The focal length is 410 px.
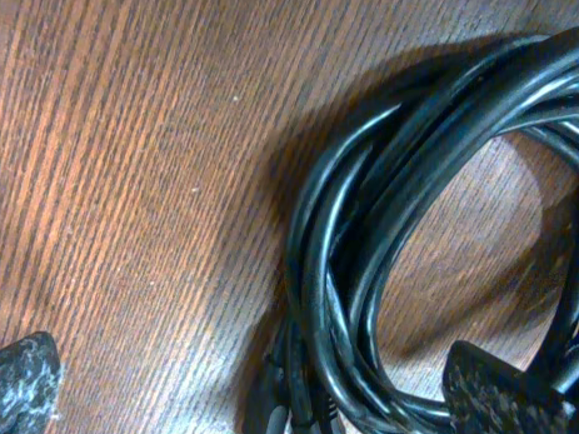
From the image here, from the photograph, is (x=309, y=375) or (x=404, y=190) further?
(x=309, y=375)

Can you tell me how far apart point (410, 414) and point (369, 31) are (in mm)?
101

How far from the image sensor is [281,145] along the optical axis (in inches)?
4.12

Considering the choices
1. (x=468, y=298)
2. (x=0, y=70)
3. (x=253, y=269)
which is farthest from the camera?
(x=468, y=298)

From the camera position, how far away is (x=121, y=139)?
9.4 centimetres

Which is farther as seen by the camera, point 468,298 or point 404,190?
point 468,298

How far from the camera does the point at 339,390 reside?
0.102 metres

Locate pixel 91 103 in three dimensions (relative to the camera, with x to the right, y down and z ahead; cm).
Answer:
(-4.6, -2.6, 9.1)

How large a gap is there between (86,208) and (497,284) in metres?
0.126

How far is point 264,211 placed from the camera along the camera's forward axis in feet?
0.358

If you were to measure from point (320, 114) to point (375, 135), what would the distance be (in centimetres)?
1.7

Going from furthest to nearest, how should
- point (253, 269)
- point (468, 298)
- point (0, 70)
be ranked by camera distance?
point (468, 298) > point (253, 269) > point (0, 70)

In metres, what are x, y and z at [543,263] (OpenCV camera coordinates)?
(0.082, 0.015, 0.137)

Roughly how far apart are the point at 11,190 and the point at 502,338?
6.12 inches

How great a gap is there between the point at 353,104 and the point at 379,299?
0.050 metres

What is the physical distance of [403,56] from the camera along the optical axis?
106 millimetres

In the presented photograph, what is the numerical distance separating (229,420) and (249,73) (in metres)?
0.104

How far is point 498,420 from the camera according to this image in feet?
0.267

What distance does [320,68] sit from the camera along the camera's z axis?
0.332 ft

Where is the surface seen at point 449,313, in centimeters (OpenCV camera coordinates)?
(5.1, 3.1, 13.5)

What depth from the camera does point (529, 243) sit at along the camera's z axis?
5.27 inches

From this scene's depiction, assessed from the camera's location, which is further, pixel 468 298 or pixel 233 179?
pixel 468 298

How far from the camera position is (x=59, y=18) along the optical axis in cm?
8.4
